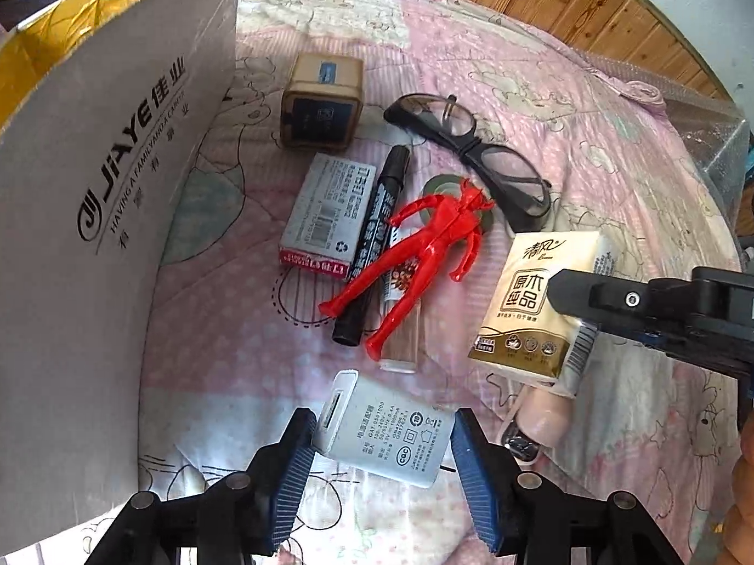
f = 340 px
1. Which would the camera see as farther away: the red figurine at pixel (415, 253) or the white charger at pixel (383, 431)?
the red figurine
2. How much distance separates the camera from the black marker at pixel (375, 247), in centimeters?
about 17.0 centimeters
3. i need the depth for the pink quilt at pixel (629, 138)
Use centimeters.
about 34.7 centimeters
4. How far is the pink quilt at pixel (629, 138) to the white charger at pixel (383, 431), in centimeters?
about 55.0 centimeters
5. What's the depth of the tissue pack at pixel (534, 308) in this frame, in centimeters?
about 13.4 centimeters
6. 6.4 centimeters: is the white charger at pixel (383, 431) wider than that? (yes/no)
no
